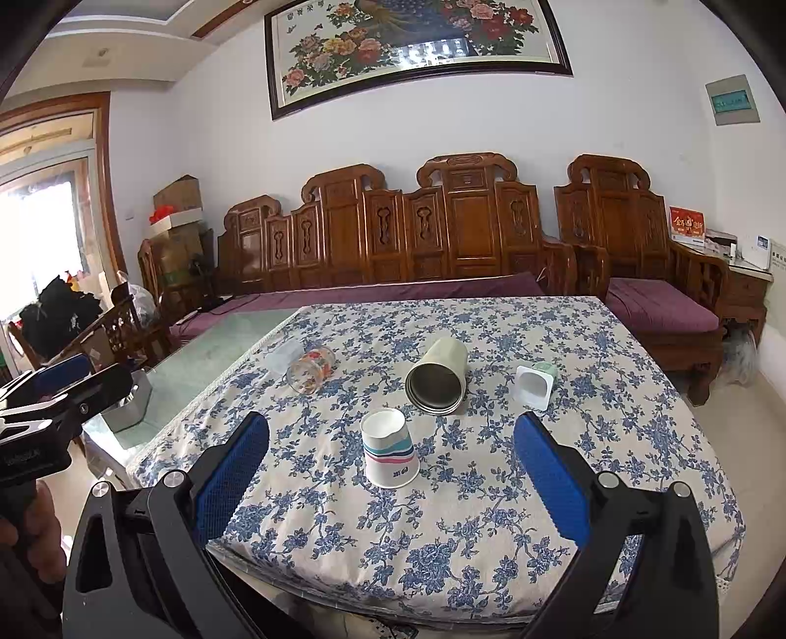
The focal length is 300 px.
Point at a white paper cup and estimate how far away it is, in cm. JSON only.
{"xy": [391, 458], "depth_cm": 32.7}
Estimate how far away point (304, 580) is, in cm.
24.5
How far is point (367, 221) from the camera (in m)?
1.577
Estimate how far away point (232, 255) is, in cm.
190.7
